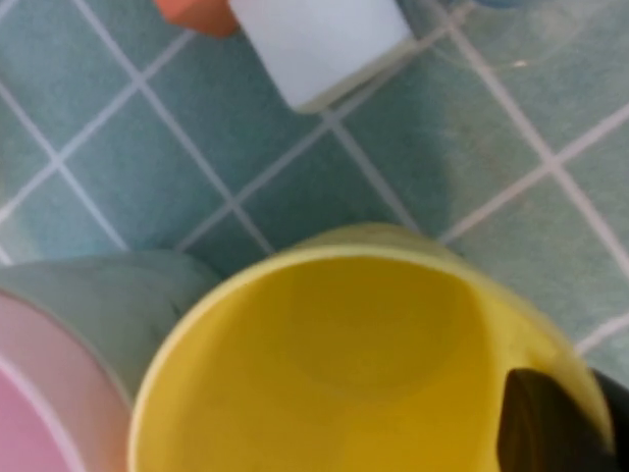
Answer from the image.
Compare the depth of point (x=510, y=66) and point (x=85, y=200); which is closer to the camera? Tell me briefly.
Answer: It's point (x=510, y=66).
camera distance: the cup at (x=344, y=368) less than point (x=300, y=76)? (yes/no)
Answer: No.
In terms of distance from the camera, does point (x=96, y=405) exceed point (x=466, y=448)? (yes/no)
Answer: No.
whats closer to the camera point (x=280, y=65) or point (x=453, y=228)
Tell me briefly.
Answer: Point (x=280, y=65) is in front.
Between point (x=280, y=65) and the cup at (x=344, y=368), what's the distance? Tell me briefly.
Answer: Close to 0.087 meters.
